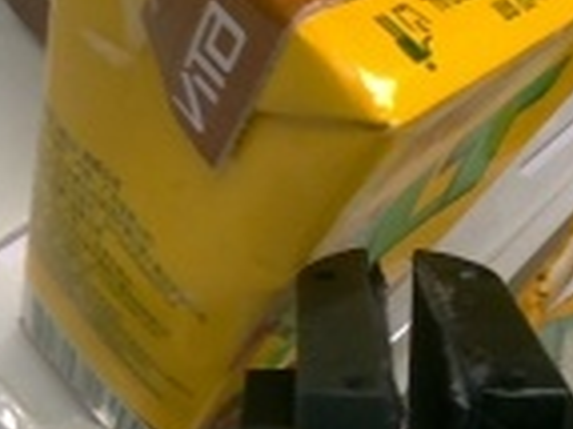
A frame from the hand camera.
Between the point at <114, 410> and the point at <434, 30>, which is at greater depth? Farther: the point at <114, 410>
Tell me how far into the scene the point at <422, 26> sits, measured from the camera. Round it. Looks like 8 cm.
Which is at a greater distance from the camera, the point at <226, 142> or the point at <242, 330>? That's the point at <242, 330>.
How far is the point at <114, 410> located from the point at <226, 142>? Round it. That's roughly 8 cm.
